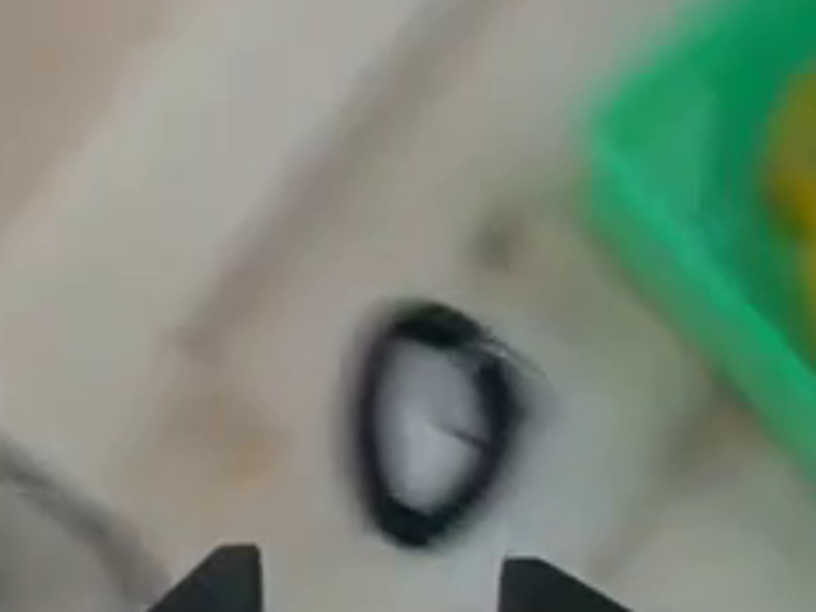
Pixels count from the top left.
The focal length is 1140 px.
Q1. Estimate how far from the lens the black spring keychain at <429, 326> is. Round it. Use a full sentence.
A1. From the viewpoint of this photo, the black spring keychain at <429, 326> is 27 cm away.

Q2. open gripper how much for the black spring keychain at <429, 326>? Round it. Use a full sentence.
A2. The real width of the black spring keychain at <429, 326> is roughly 4 cm.

